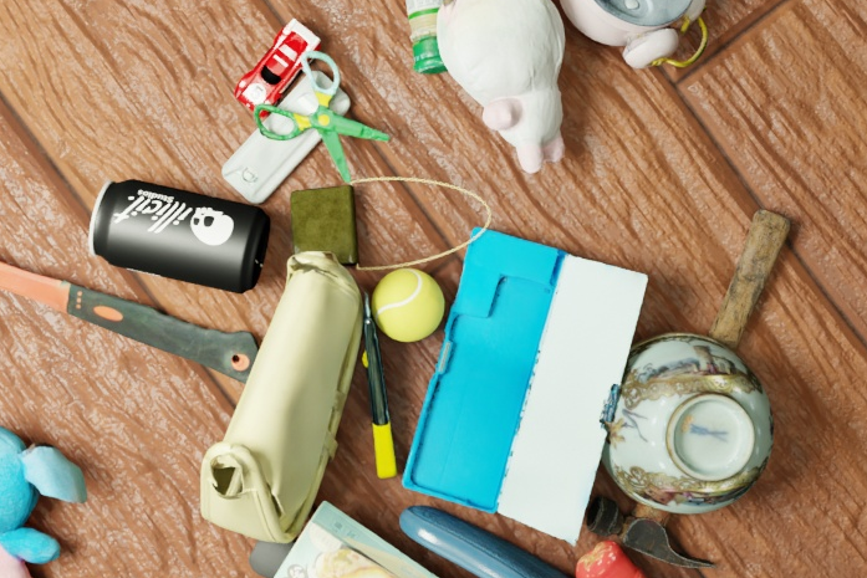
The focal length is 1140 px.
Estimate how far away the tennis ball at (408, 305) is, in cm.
102.1
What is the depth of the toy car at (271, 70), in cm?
105.0
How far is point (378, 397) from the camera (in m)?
1.005
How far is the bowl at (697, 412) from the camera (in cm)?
96.9
